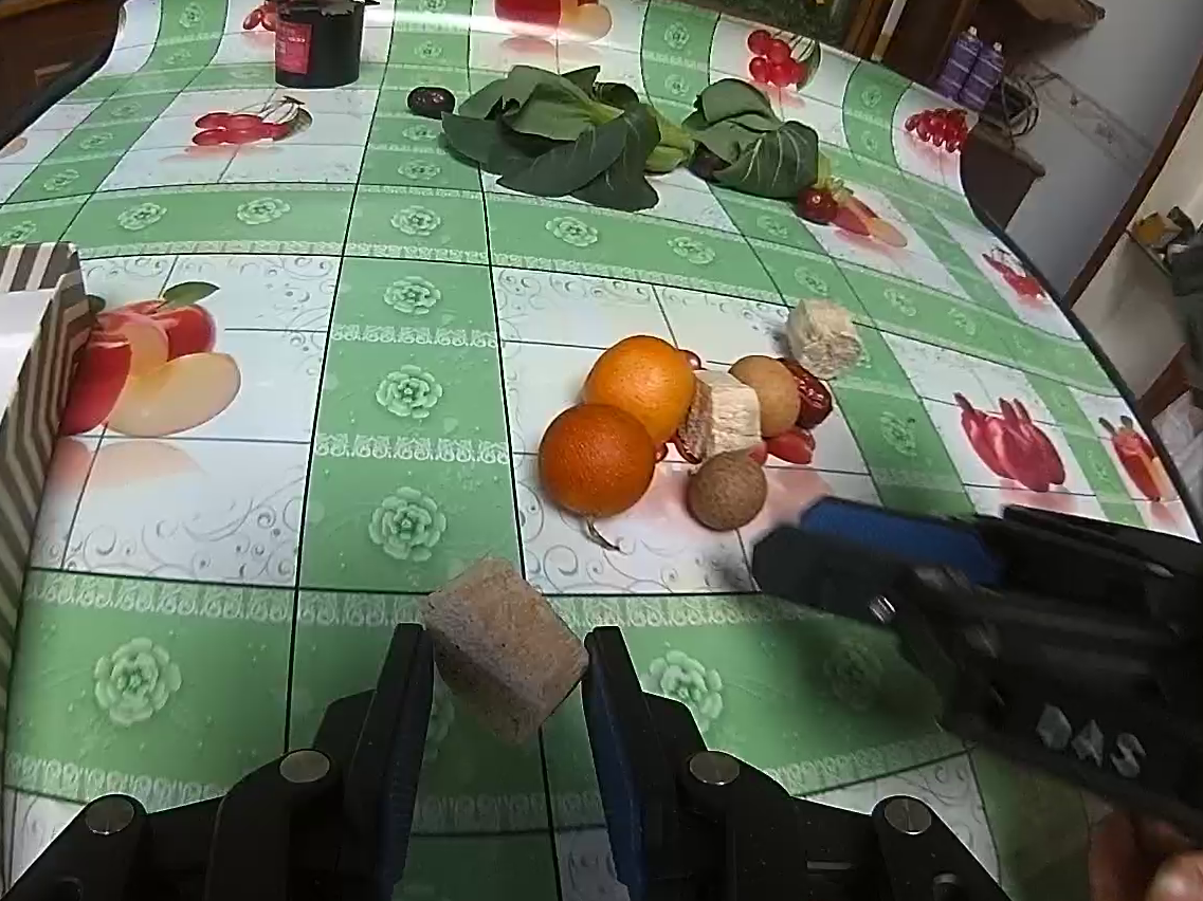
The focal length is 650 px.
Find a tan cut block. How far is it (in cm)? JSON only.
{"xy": [500, 661], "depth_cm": 10.8}
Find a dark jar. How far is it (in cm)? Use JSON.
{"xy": [320, 40], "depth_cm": 31.9}
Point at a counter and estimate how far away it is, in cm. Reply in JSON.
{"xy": [405, 297], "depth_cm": 22.8}
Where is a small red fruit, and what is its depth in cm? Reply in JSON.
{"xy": [818, 203], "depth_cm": 33.2}
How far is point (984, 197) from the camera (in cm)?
118.3
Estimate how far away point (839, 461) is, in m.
0.217
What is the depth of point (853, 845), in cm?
6.3
